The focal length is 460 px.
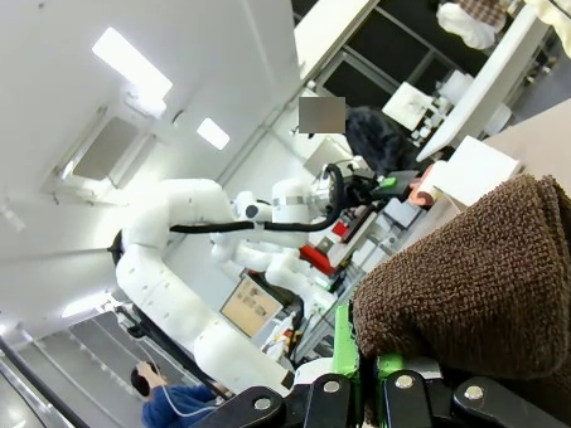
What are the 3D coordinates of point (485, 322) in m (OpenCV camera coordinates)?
(0.052, 0.029, 0.110)

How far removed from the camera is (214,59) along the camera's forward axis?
11.971 ft

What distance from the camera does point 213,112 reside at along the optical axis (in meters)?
4.39

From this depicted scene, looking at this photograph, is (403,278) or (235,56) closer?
(403,278)

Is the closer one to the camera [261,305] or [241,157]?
[261,305]

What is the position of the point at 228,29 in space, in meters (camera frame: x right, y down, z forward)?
(-0.454, -1.486, 3.487)

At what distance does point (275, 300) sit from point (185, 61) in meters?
1.88

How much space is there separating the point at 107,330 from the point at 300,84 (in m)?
4.02

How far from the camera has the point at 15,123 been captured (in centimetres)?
208.7

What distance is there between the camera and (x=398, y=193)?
103.1cm

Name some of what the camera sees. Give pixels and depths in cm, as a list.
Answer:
- brown cloth [509,286]: 10.8 cm

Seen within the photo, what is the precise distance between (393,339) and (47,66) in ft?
7.88

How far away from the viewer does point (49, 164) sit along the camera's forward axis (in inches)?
102.33

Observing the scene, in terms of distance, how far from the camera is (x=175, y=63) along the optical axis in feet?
10.35

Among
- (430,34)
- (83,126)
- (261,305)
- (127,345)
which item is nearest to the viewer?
(83,126)

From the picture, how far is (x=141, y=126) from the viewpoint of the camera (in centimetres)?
335.2

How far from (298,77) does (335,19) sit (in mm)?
949

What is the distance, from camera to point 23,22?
168.9 cm
